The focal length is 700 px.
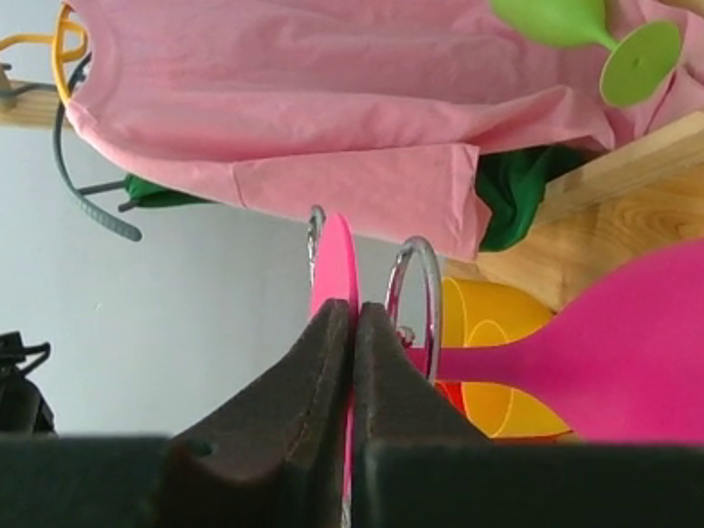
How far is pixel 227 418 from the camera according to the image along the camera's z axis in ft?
0.281

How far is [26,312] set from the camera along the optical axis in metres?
0.960

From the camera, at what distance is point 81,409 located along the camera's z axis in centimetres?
100.6

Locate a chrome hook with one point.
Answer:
[416,271]

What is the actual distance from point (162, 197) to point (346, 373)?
1.709ft

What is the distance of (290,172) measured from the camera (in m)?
0.503

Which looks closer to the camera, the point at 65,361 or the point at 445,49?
the point at 445,49

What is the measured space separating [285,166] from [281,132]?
1.46 inches

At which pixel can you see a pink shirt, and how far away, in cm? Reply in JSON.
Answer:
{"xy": [301, 96], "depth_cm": 54.4}

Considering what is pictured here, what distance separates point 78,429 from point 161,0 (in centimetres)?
63.0

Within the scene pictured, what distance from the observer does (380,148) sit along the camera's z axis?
52.7cm

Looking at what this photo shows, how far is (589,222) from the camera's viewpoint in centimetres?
66.7

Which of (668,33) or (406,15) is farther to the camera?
(406,15)

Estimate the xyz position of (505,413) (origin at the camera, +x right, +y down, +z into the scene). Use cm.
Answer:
(11.4, 11.1, 52.4)

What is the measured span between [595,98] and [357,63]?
22.5 cm

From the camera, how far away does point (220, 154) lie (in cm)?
51.0

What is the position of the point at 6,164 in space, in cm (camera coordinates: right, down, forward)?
(-44.5, -12.8, 91.4)

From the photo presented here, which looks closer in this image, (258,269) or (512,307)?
(512,307)

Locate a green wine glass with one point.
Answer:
(571, 6)

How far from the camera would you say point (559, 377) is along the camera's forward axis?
7.05 inches

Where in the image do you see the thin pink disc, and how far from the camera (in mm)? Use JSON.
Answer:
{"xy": [333, 264], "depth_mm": 164}
